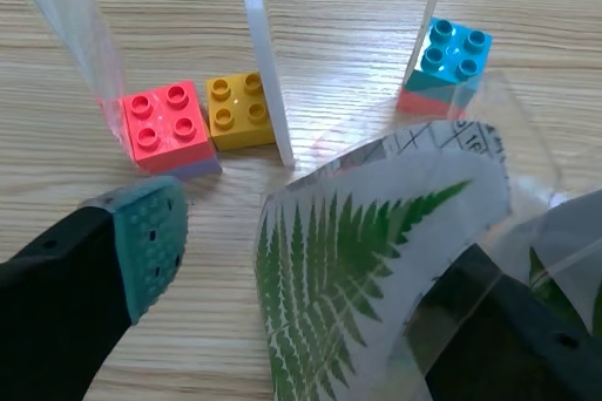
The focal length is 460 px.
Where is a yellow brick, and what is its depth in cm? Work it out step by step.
Location: (237, 107)
Edges: (233, 75), (244, 147)
Size in pixels = sqrt((244 - 233)^2 + (147 - 75)^2) = 73 px
True size ≈ 3.6 cm
Distance from the camera = focal length * true size / size in pixels = 460 * 3.6 / 73 = 22.7 cm
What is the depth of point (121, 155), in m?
0.238
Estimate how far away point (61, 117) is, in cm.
24.3
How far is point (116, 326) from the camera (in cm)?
11.3
